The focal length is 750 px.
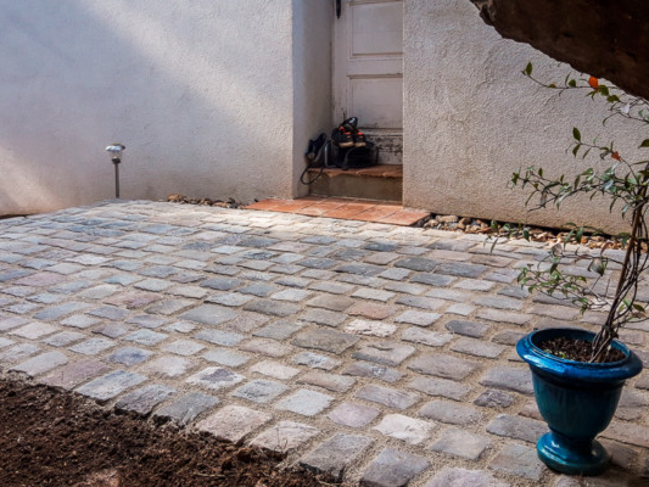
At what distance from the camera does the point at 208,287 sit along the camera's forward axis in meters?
4.08

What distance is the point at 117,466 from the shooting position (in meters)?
2.35

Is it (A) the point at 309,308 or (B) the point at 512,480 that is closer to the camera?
(B) the point at 512,480

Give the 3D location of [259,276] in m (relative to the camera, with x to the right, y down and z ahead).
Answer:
(-0.37, 0.19, 4.26)

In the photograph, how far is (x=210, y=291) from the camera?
4.01 meters

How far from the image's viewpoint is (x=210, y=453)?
2.38 m

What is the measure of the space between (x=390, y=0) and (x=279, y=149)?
156cm

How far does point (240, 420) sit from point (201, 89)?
15.3 feet

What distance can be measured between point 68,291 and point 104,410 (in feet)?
5.08

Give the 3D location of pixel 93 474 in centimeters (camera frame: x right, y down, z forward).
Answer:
(-72, 71, 232)

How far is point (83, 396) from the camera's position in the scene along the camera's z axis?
109 inches

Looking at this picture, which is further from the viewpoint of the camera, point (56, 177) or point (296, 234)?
point (56, 177)

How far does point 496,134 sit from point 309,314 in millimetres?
2405

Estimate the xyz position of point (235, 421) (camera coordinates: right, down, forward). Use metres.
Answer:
(-0.30, 0.60, 2.54)

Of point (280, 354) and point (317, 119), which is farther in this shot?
point (317, 119)

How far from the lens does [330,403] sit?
8.83ft

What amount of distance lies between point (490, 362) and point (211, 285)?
1.69 meters

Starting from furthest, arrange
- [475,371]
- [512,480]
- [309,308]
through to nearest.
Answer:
[309,308], [475,371], [512,480]

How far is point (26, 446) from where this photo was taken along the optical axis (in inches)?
97.2

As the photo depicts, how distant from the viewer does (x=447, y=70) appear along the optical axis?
543 centimetres

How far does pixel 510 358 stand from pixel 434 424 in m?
0.68

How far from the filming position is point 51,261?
469 cm

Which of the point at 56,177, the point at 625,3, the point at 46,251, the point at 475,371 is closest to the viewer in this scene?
the point at 625,3
